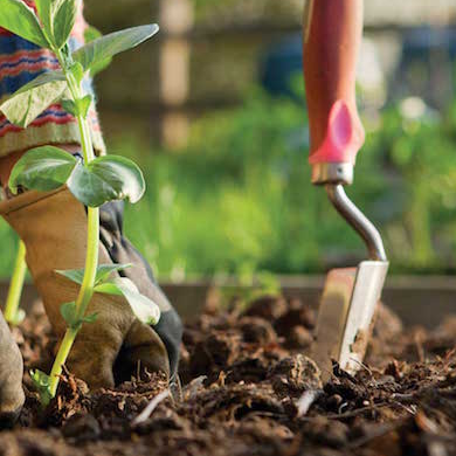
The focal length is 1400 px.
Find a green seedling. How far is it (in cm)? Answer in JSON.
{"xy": [61, 161], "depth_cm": 62.2}
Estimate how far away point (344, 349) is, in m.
0.739
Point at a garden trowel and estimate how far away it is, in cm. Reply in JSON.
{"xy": [340, 140], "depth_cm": 72.8}
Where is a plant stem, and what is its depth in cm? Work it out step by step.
Position in the image: (90, 248)
Edges: (53, 395), (62, 59)
Apparent span = sqrt((62 - 53)^2 + (395 - 59)^2) = 336 px
Physical span ≈ 15.6 cm
Depth = focal length * physical span / apparent span = 1400 * 15.6 / 336 = 65.0 cm
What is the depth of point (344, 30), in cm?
72.2
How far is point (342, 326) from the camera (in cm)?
74.2
